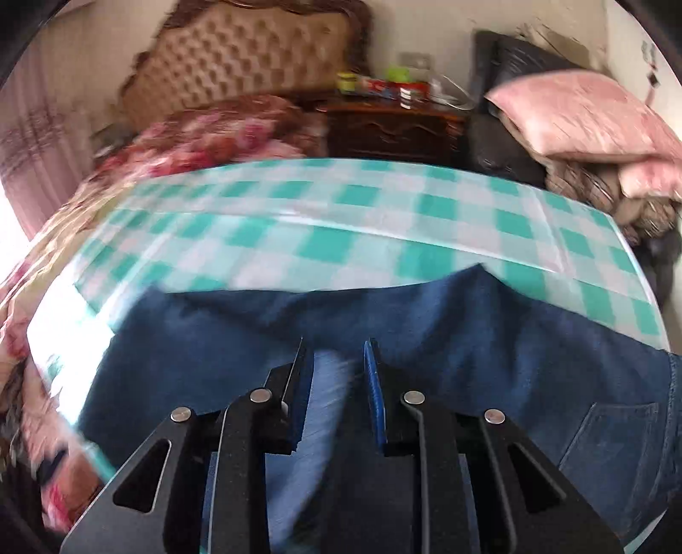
(1) If I'm looking through this camera, how far away is the green-checked cloth @ (324, 222)? Answer in a sentence.
Solution: From where the picture was taken, the green-checked cloth @ (324, 222) is about 0.322 metres away.
(2) If I'm looking through this camera, how far away is the spot at pixel (496, 301)? Answer in a sentence.
Solution: From where the picture was taken, the spot at pixel (496, 301) is about 0.192 metres away.
(3) If I'm looking through this camera, how far away is the spot at pixel (235, 418)? Answer in a sentence.
Solution: From where the picture was taken, the spot at pixel (235, 418) is about 0.064 metres away.
(4) If I'm looking through this camera, how far away is the spot at pixel (215, 137)? Answer in a sentence.
Solution: From where the picture was taken, the spot at pixel (215, 137) is about 0.755 metres away.
(5) If I'm looking through this camera, how far away is the spot at pixel (136, 339)? Answer in a sentence.
Solution: From where the picture was taken, the spot at pixel (136, 339) is about 0.208 metres away.
(6) If I'm looking through this camera, how far away is the spot at pixel (466, 112)? Answer in a sentence.
Solution: From where the picture was taken, the spot at pixel (466, 112) is about 0.807 metres away.
